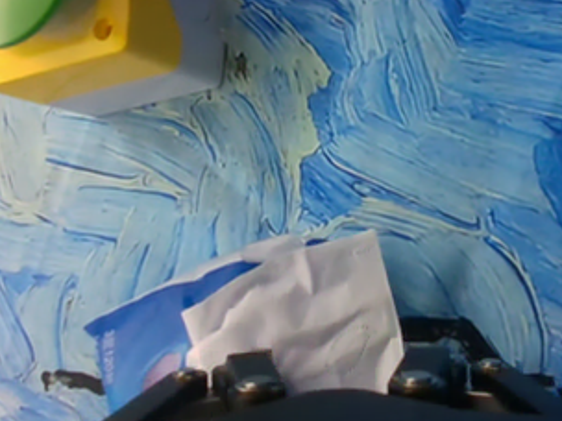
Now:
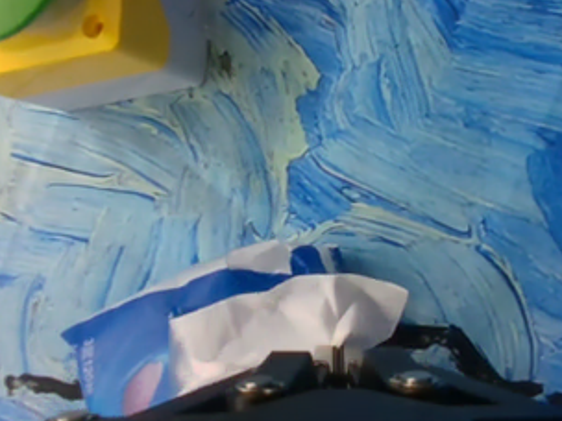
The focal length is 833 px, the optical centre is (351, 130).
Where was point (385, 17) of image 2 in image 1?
[392, 13]
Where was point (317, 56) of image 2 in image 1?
[327, 54]
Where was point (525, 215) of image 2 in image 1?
[533, 205]
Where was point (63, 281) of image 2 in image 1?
[94, 280]
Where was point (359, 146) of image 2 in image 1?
[369, 141]
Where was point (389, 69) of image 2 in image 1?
[396, 64]
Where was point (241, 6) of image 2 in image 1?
[255, 9]
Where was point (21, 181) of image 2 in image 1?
[55, 185]
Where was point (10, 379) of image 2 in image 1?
[46, 375]
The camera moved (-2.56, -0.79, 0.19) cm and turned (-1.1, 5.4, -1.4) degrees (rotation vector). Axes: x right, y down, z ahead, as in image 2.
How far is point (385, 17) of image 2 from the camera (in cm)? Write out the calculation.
In image 1: (392, 13)
Lens distortion: small
Without the rotation = (392, 13) rotated by (1.1, -5.4, 1.4) degrees = (316, -3)
Shift in x = 316 − 385 = -69 px
Pixels from centre = 316 − 351 = -35 px
Depth = (focal length × move right − pixels from centre × move ahead) / shift = (833 × (-2.56) − (-35) × 0.19) / (-69) = (-2132.48 − (-6.65)) / (-69) = -2125.83 / (-69) = 30.8 cm
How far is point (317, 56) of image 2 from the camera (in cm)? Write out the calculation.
In image 1: (327, 54)
Lens distortion: small
Without the rotation = (327, 54) rotated by (1.1, -5.4, 1.4) degrees = (250, 36)
Shift in x = 250 − 317 = -67 px
Pixels from centre = 250 − 351 = -101 px
Depth = (focal length × move right − pixels from centre × move ahead) / shift = (833 × (-2.56) − (-101) × 0.19) / (-67) = (-2132.48 − (-19.19)) / (-67) = -2113.29 / (-67) = 31.5 cm
